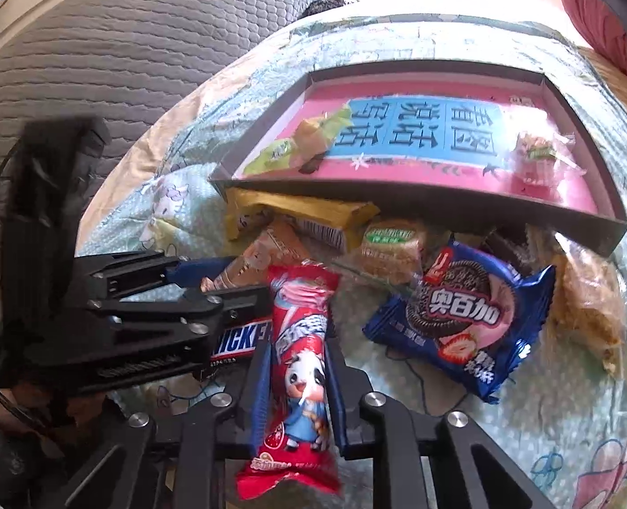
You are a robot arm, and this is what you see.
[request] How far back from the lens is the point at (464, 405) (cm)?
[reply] 9.4 cm.
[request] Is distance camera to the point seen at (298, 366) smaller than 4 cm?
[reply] No.
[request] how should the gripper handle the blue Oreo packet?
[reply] Grip it gently around the middle so the wrapper doesn't burst and the contents don't get crushed.
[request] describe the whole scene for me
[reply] A black robotic gripper is reaching in over a pile of wrapped snacks on a light blue patterned cloth. Behind the pile is a shallow dark-rimmed box with a pink interior and a blue label with Chinese characters, with a few wrapped items already inside. A grey quilted surface is visible at the upper left.
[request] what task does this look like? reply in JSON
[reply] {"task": "pick up wrapped snacks and place them in the box"}
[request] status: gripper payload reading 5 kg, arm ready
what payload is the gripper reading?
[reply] 5 kg
